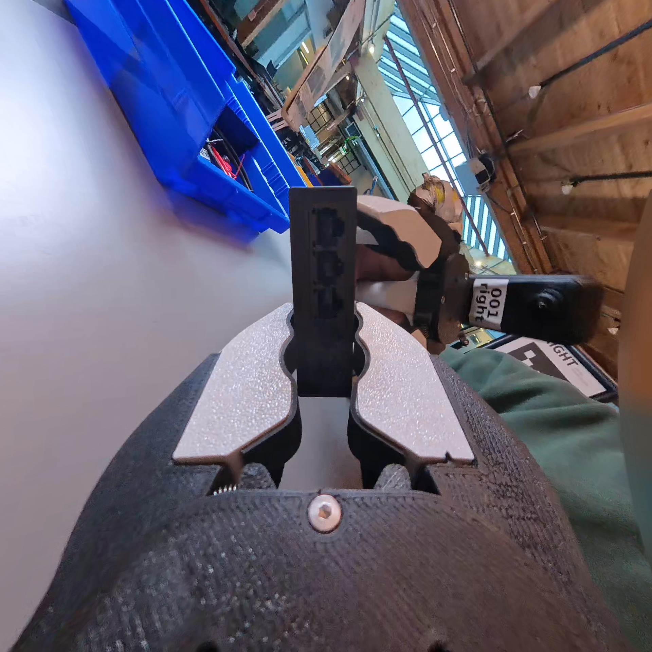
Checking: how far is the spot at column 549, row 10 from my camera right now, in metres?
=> Roughly 2.688m.
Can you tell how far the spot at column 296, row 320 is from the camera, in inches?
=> It's roughly 4.3in from the lens.
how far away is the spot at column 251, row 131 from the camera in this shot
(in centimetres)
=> I'd estimate 42.2cm.
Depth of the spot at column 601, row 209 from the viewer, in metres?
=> Estimated at 3.449m.
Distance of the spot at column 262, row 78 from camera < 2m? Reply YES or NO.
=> NO
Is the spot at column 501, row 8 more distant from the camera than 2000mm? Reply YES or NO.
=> YES
